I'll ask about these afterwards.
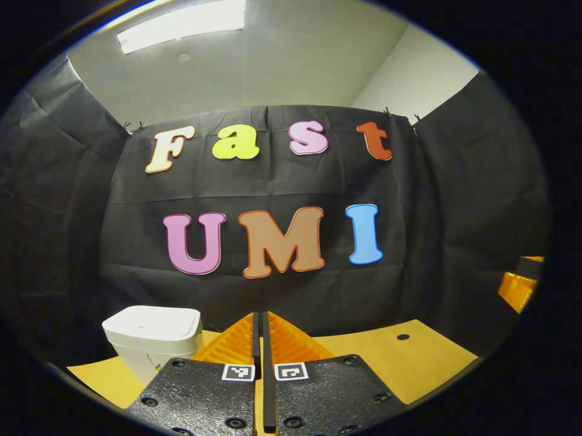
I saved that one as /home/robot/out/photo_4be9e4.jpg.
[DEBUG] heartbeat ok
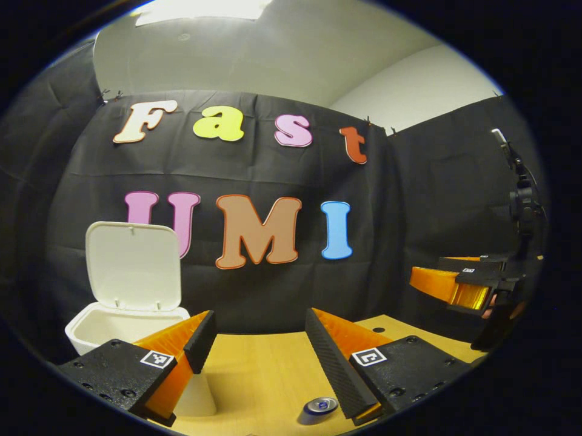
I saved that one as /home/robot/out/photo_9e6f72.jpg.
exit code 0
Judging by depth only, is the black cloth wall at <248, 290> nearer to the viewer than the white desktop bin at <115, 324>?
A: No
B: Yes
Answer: A
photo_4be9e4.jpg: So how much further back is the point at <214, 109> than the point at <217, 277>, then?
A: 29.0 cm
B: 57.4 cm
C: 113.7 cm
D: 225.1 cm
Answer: C
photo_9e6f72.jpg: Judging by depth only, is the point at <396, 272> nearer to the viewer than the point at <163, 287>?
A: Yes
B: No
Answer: B
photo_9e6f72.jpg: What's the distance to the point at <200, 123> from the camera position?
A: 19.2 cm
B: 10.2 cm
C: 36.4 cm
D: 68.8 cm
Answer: D
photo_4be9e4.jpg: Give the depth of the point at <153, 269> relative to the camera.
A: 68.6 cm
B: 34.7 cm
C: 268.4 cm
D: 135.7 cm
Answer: A
